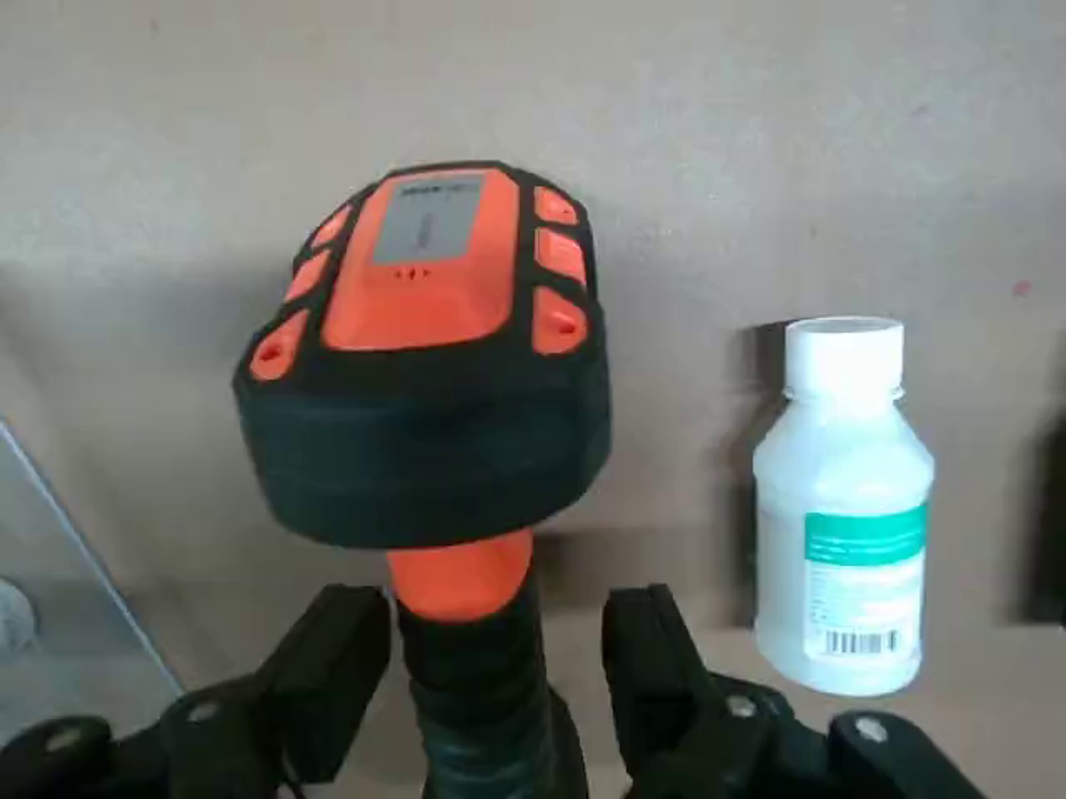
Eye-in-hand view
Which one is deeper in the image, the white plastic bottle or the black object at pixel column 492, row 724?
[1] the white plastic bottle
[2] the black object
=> 1
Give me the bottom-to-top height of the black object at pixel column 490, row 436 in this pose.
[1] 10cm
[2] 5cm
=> 1
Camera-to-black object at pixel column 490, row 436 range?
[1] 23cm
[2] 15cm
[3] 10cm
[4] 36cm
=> 3
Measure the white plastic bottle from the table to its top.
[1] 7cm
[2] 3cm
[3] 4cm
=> 3
